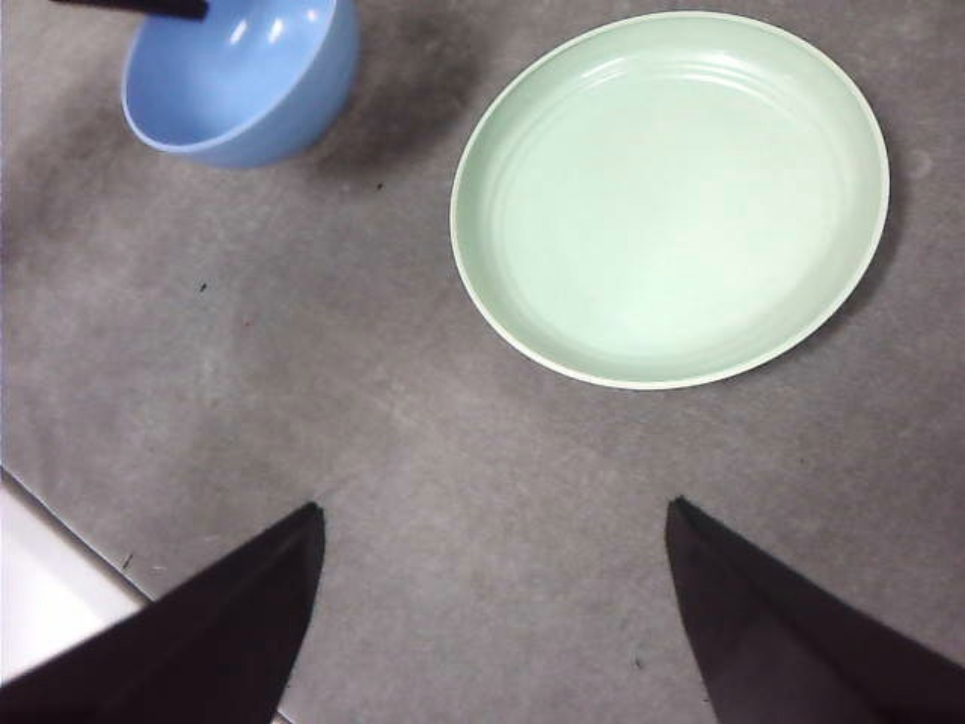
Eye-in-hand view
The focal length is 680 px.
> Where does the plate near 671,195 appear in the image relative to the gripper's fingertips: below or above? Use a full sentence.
The plate near 671,195 appears above the gripper's fingertips in the image.
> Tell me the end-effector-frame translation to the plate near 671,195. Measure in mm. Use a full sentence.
The fingertips will meet the plate near 671,195 after a gripper-frame move of 88 mm right, 25 mm up and 244 mm forward.
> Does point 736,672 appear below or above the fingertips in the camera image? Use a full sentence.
In the camera image, point 736,672 is below the fingertips.
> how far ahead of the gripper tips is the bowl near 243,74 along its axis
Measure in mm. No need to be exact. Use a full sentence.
Depth-wise, along the approach, the bowl near 243,74 lies in front of the fingers by 362 mm.
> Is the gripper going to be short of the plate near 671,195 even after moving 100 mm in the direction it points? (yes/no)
Yes.
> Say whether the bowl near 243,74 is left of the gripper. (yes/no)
Yes.
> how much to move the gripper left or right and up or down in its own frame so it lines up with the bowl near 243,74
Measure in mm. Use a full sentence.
Aligning the claw with the bowl near 243,74 in the gripper's own frame takes 158 mm left and 84 mm up.
